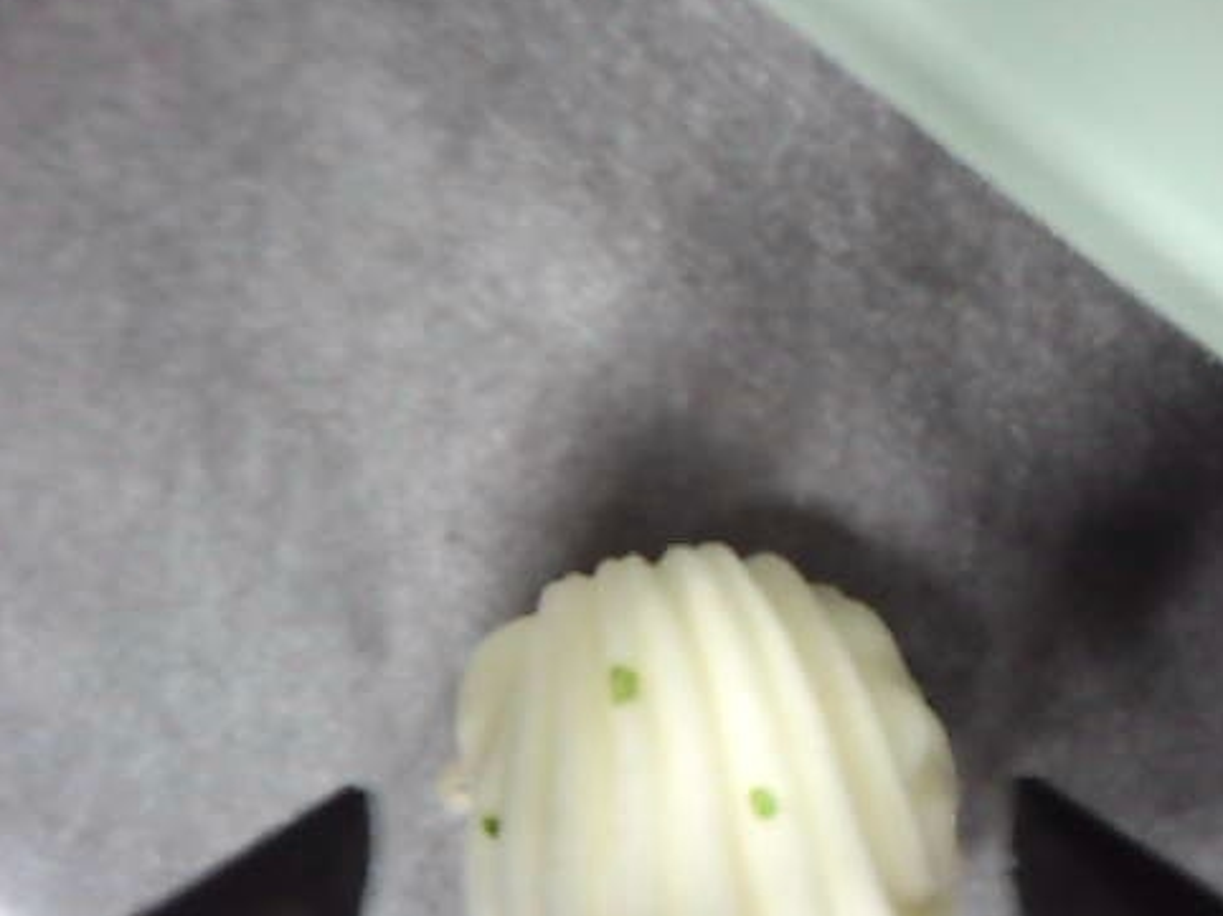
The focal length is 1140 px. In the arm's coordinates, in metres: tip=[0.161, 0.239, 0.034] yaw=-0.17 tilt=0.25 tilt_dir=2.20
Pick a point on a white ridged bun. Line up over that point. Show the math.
White ridged bun: at (706, 818)
Spot straight below the gripper: (696, 821)
Gap right in the image ≈ 0.004 m
Gap up in the image ≈ 0.009 m
Image right, in the arm's axes = (cos(yaw), sin(yaw)) = (cos(-0.17), sin(-0.17)) = (0.986, -0.169)
Image up, in the arm's axes = (-sin(yaw), cos(yaw)) = (0.169, 0.986)
Move = gap right × image right + gap up × image up = 0.004 × (0.986, -0.169) + 0.009 × (0.169, 0.986) = (0.005, 0.008) m
New position = tip + move = (0.161, 0.239) + (0.005, 0.008) = (0.166, 0.247) m
Distance to move = √(0.005² + 0.008²) = 0.009 m
Lined up before moving (within 0.02 m)? 0.009 < 0.02, so yes
